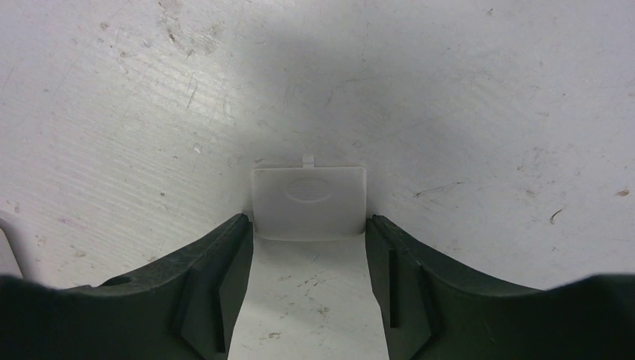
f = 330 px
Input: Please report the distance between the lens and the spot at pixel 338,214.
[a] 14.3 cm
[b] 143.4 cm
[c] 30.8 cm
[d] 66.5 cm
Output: a
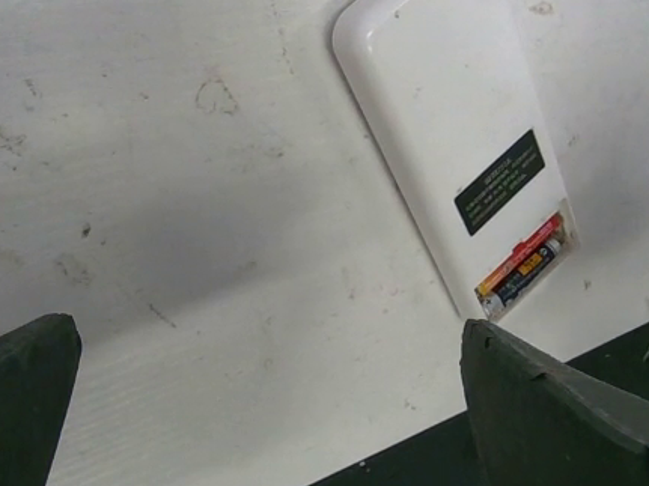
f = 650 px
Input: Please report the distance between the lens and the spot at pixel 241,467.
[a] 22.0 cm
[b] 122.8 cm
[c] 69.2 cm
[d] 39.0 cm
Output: a
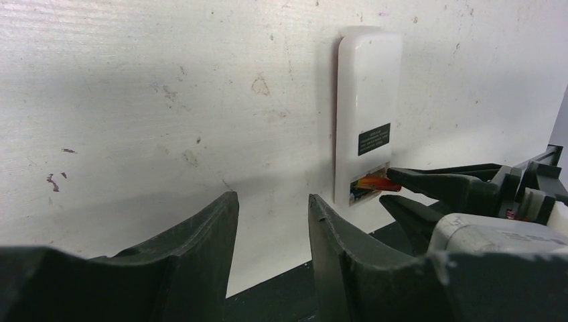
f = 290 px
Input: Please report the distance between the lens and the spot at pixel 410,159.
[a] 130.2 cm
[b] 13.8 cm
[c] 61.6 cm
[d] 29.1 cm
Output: d
